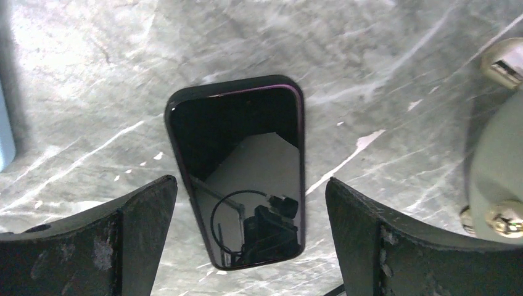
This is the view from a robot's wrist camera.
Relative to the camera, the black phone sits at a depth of 144 millimeters.
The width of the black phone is 74 millimeters.
